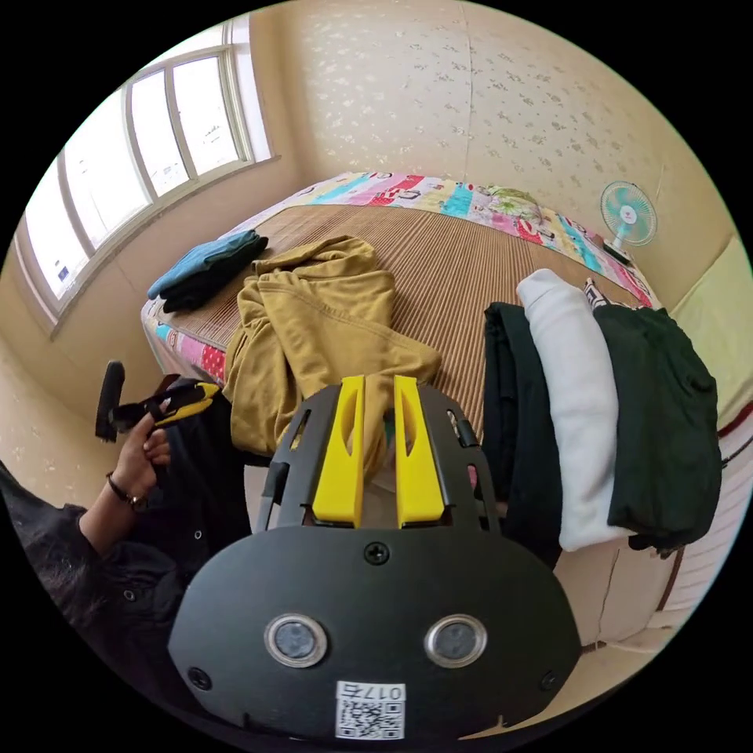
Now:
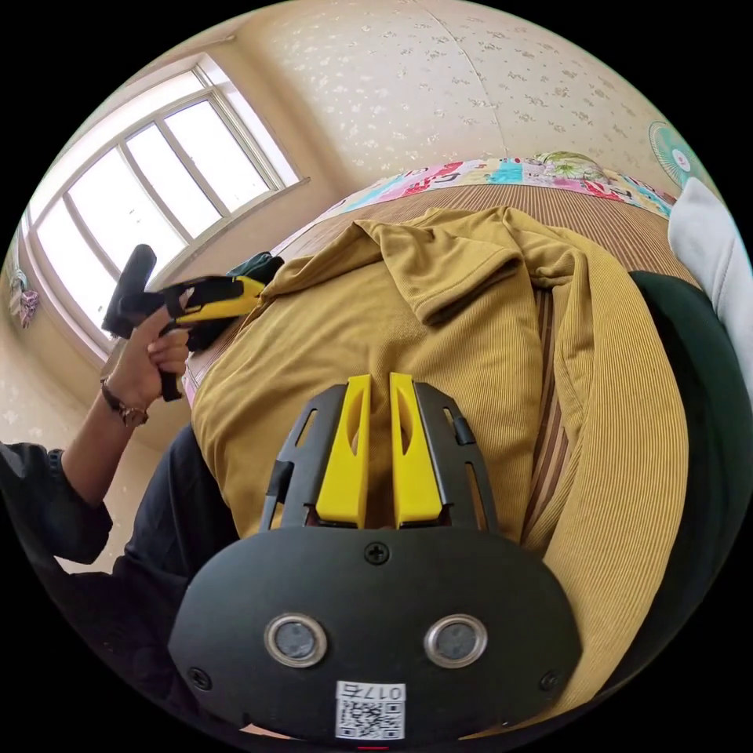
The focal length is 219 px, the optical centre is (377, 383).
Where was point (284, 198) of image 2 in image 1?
[253, 171]
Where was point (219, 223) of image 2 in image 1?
[186, 185]
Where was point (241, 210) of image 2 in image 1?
[211, 176]
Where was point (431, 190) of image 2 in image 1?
[394, 207]
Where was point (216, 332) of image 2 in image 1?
[209, 295]
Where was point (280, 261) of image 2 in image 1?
[266, 242]
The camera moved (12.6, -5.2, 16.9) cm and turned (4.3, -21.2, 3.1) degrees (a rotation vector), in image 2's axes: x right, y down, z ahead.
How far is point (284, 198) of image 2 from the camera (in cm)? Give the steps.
In image 1: (253, 171)
Lens distortion: too large to triangulate
Estimated depth ≈ 106.8 cm
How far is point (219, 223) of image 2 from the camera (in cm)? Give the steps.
In image 1: (186, 185)
Lens distortion: too large to triangulate
Estimated depth ≈ 95.1 cm
